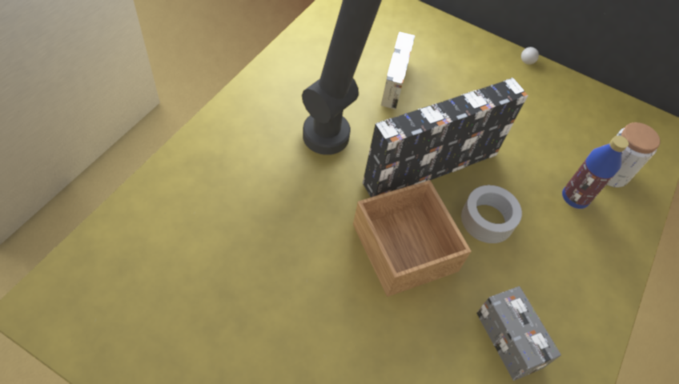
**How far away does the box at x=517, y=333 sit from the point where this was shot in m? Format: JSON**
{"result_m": 0.967}

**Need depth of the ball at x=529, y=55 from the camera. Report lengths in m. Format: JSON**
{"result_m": 1.428}

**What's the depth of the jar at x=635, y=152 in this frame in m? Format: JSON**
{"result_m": 1.161}

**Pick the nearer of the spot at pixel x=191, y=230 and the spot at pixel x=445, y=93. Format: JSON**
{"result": "spot at pixel x=191, y=230"}

